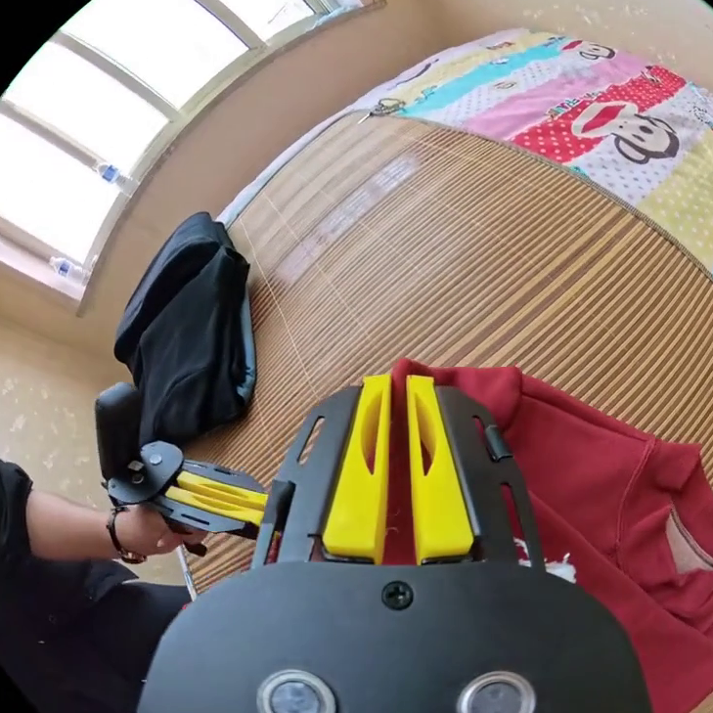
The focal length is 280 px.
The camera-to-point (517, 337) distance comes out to 0.238 m.
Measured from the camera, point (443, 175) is 0.363 m away.
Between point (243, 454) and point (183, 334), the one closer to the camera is point (243, 454).
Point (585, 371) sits 0.193 m from the camera.
